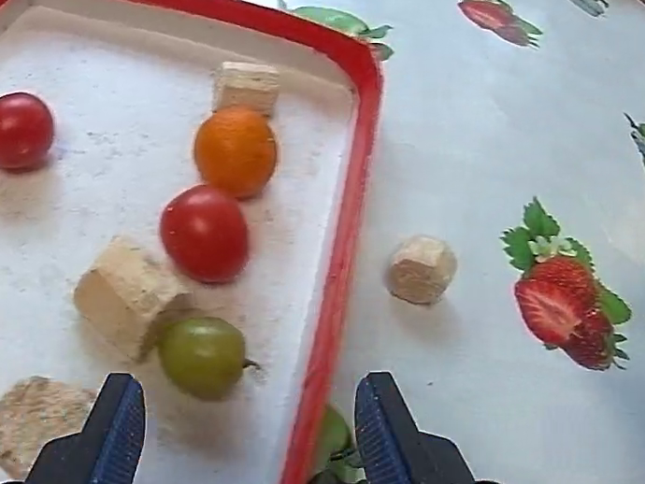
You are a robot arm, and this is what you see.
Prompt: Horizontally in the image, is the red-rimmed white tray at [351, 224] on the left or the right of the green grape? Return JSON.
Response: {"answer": "right"}

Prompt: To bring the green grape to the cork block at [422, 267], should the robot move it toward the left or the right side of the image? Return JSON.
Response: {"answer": "right"}

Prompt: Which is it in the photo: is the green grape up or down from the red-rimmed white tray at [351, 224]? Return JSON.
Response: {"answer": "down"}

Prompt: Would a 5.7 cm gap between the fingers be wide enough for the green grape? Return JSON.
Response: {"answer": true}

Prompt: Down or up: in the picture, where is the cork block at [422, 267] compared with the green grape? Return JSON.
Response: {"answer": "up"}

